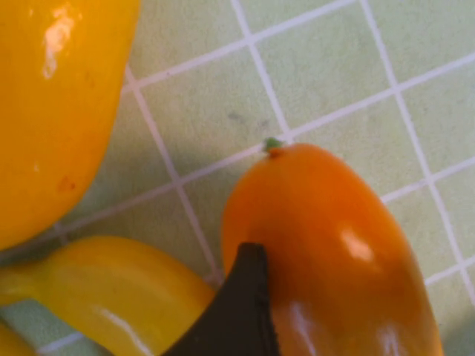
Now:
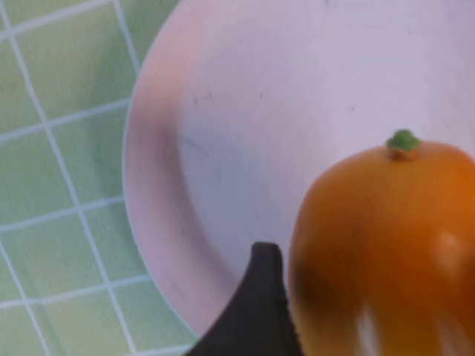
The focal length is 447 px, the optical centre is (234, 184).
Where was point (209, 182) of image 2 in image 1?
out of view
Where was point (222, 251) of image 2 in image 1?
out of view
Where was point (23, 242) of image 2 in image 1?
out of view
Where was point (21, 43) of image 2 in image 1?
out of view
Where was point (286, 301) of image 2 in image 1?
on the gripper
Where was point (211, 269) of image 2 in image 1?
out of view
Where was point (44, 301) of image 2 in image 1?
out of view
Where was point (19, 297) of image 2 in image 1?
out of view
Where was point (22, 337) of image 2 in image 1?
out of view
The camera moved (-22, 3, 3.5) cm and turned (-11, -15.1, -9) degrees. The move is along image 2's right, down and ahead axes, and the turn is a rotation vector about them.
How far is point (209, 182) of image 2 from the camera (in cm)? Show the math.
Match in image 1: out of view, so can't triangulate
Estimated depth ~ 20.4 cm
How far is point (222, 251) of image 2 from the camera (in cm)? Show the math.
Match in image 1: out of view, so can't triangulate
Estimated depth ~ 21.1 cm
